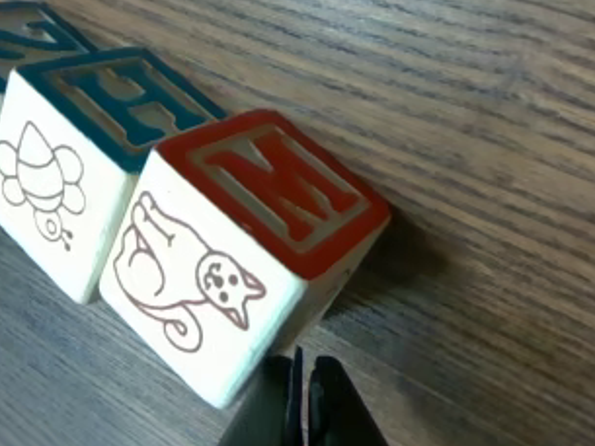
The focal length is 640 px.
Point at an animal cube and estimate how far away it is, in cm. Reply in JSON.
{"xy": [252, 224], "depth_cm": 8.3}
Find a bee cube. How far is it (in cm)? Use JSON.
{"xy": [100, 104], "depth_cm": 10.2}
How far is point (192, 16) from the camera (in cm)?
11.6
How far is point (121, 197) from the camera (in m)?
0.093
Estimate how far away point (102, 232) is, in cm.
9.6
